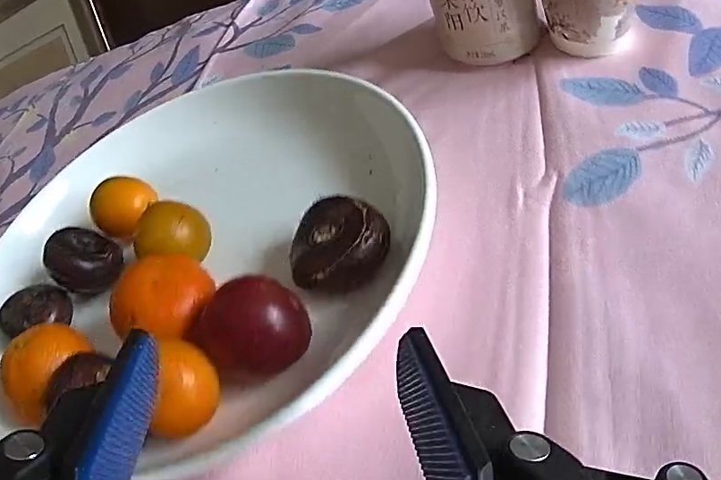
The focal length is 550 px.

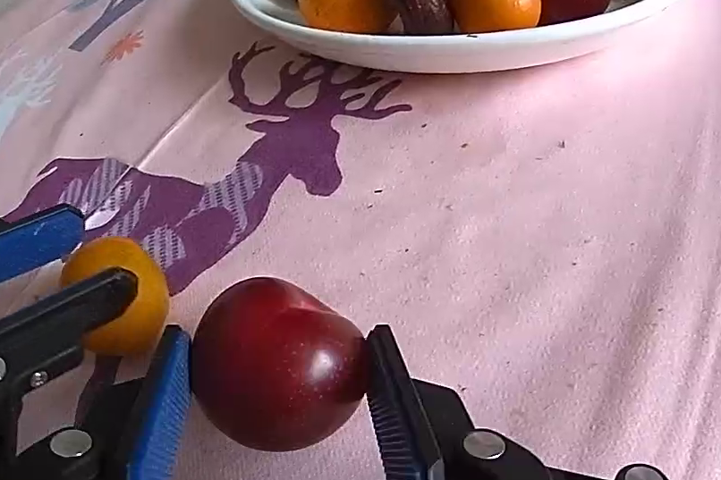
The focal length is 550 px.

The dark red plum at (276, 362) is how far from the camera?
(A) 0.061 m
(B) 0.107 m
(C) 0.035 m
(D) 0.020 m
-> B
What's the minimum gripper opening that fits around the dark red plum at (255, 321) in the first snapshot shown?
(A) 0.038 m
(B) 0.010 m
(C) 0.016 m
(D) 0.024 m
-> A
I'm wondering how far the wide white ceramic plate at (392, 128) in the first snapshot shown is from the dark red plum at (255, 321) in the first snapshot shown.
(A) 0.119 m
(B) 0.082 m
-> A
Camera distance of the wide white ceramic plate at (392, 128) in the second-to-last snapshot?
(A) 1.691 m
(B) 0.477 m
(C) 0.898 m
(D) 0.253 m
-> D
